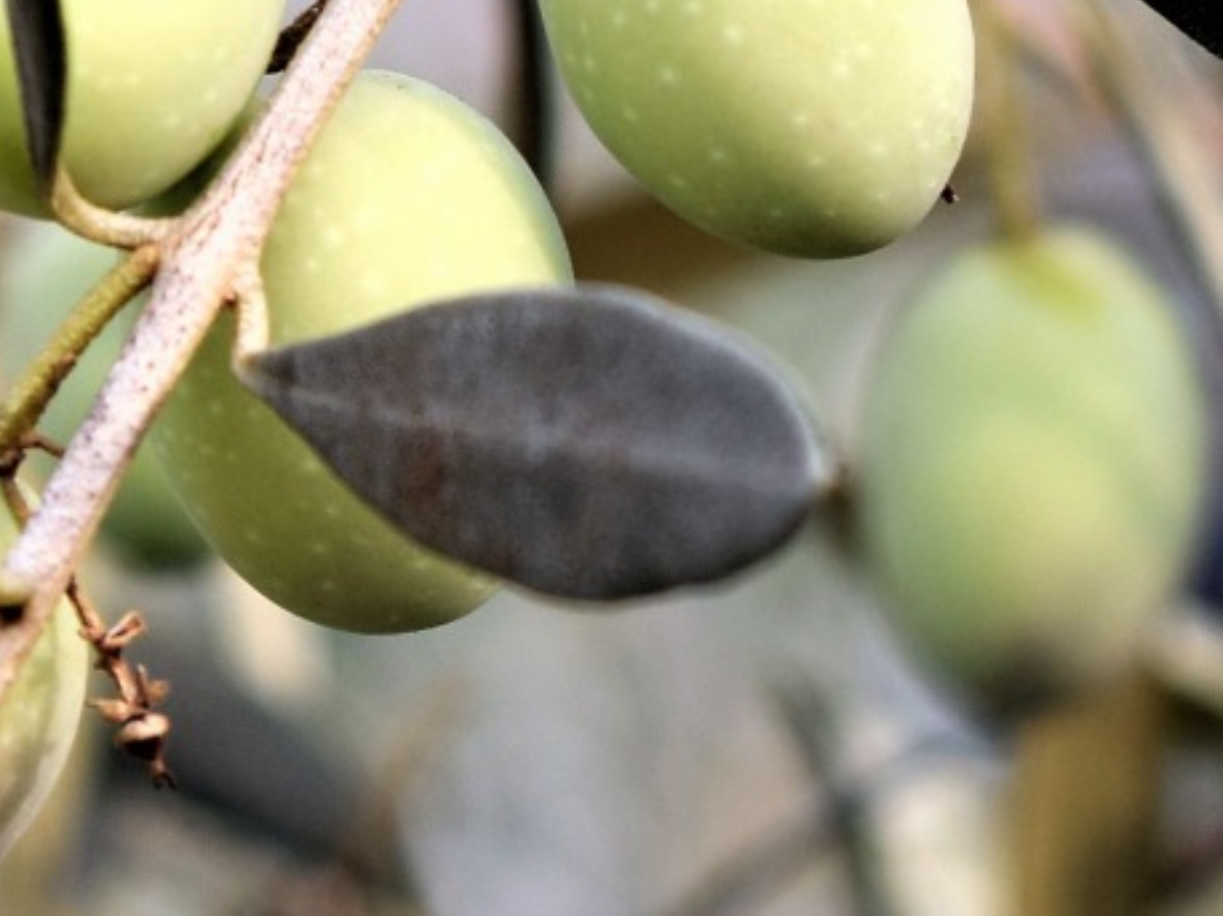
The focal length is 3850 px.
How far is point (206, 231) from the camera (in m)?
0.16
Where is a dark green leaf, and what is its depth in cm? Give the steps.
Position in the image: (562, 436)
Opposite edges: (247, 383), (818, 479)
Apparent size = √((818 - 247)² + (479 - 383)²) = 579 px
Real size ≈ 2.2 cm
Depth = focal length × real size / apparent size = 3850 × 2.2 / 579 = 14.6 cm
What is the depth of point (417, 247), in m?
0.17
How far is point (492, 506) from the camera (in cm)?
14.5
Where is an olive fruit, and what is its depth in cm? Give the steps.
Position in the image: (337, 276)
Opposite edges: (273, 596), (439, 94)
Apparent size = √((439 - 273)² + (596 - 94)²) = 529 px
Real size ≈ 2.3 cm
Depth = focal length × real size / apparent size = 3850 × 2.3 / 529 = 16.7 cm
